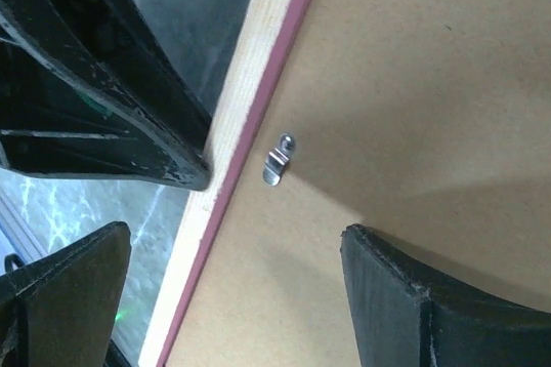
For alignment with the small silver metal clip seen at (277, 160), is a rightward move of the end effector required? yes
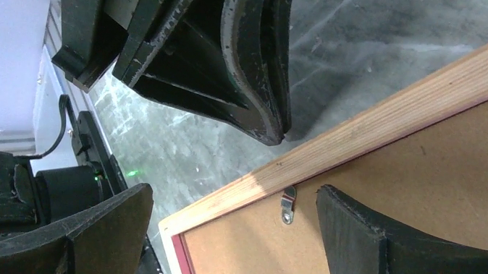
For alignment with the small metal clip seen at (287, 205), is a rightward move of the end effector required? yes
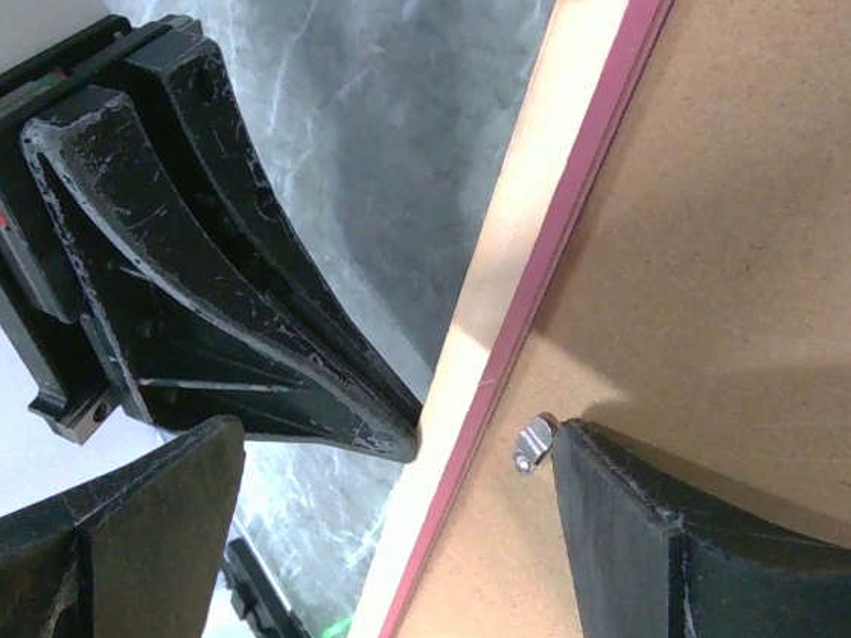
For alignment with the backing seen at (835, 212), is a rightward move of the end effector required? yes
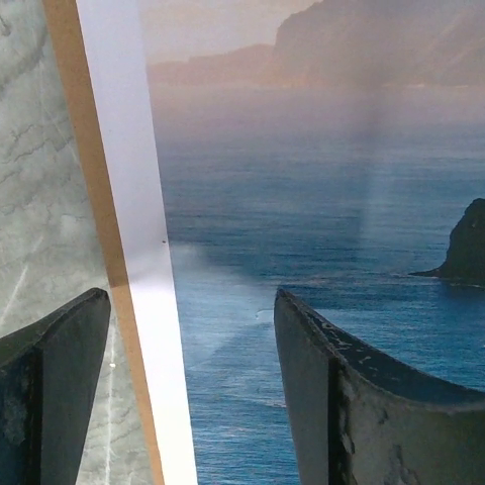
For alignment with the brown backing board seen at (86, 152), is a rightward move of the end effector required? no
